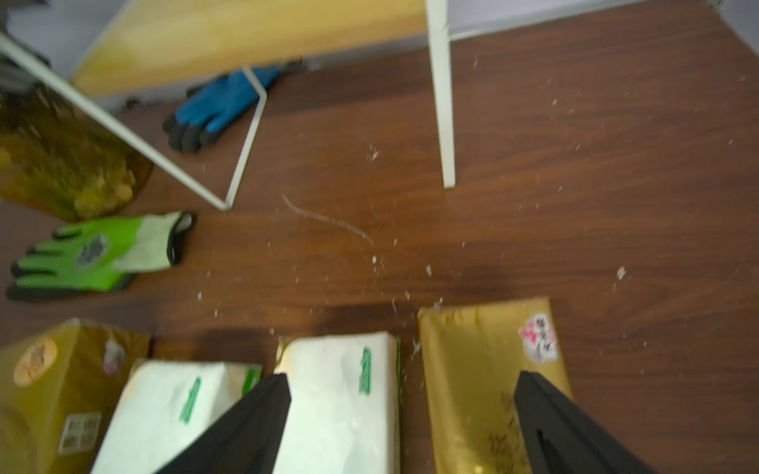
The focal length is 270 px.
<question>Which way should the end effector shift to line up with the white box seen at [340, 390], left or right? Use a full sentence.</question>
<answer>The lateral correction needed for the white box seen at [340, 390] is to the left.</answer>
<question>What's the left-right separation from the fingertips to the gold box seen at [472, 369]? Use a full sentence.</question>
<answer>For the fingers to line up with the gold box seen at [472, 369], the hand should shift 4.2 cm right.</answer>
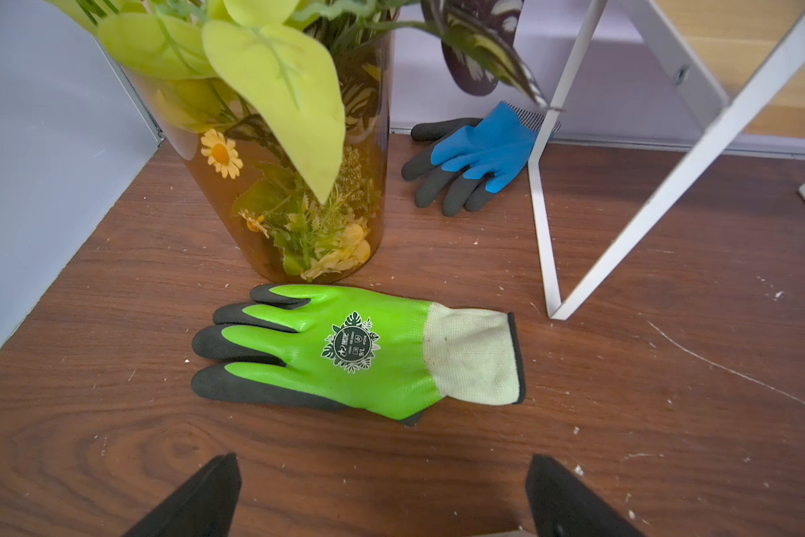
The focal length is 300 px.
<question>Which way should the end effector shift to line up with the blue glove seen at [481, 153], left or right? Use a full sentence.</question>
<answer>The lateral correction needed for the blue glove seen at [481, 153] is to the right.</answer>
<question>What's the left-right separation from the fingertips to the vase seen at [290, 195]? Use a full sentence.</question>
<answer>For the fingers to line up with the vase seen at [290, 195], the hand should shift 5.5 cm left.</answer>
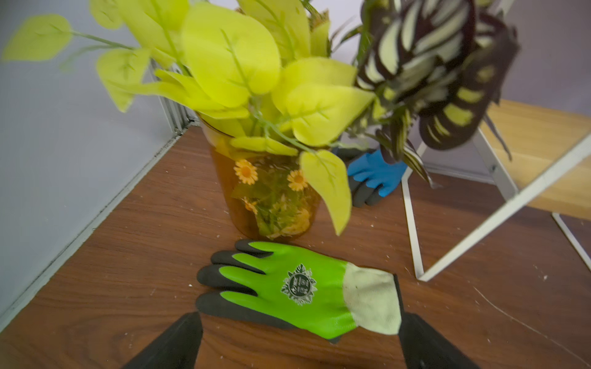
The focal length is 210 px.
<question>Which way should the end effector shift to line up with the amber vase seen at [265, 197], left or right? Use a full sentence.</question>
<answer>The lateral correction needed for the amber vase seen at [265, 197] is to the left.</answer>
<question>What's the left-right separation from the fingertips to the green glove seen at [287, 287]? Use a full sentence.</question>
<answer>For the fingers to line up with the green glove seen at [287, 287], the hand should shift 0.9 cm left.</answer>
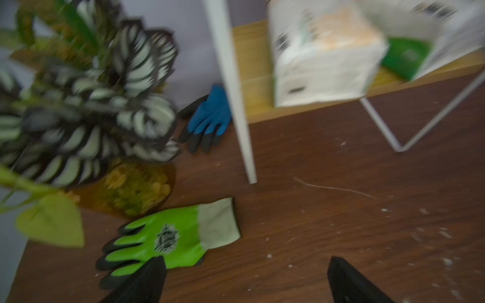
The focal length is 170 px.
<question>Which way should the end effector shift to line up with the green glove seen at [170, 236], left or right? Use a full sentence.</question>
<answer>The lateral correction needed for the green glove seen at [170, 236] is to the left.</answer>
